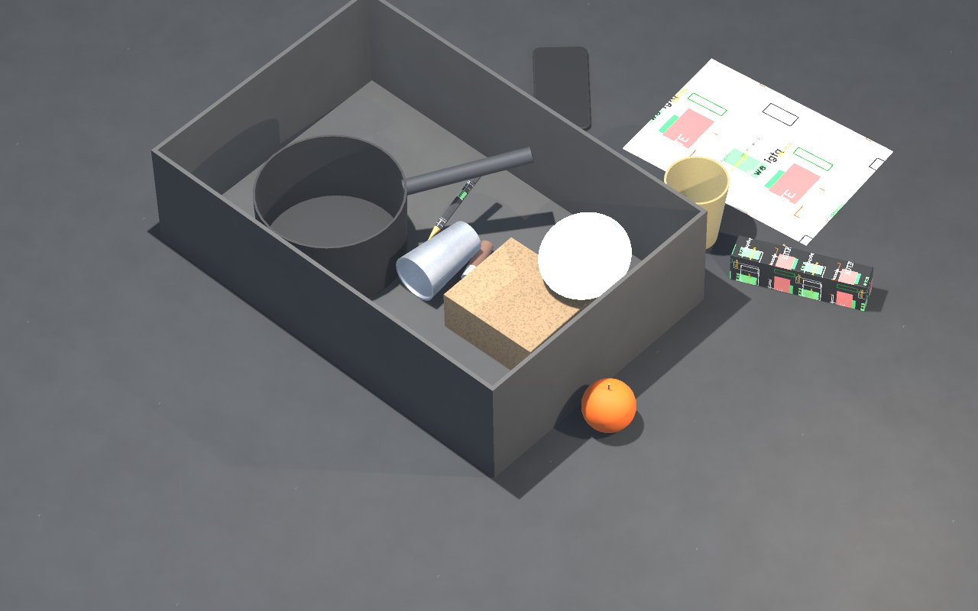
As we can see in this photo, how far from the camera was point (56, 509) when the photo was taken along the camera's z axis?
481.6 centimetres

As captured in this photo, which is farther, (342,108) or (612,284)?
(342,108)

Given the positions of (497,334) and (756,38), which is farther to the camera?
(756,38)

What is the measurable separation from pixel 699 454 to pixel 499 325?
304 millimetres

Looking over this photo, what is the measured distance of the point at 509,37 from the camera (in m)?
5.348

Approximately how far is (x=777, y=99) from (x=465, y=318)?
1.976 ft

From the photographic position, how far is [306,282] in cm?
489.3

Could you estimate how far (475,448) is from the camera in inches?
190.12

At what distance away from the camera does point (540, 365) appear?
4.772 metres

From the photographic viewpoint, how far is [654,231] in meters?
5.006

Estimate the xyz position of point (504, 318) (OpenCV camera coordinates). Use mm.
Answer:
(20, 17, 4924)

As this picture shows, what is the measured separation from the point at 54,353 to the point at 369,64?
2.050 ft

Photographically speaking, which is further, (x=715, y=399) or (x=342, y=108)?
(x=342, y=108)

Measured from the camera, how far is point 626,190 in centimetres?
499.7

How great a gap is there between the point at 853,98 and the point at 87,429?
115.3 centimetres

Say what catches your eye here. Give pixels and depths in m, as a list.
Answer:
- box (801,273): 4.995 m

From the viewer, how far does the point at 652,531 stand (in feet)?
15.683

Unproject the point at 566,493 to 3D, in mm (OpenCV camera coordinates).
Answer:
(97, 235, 4821)
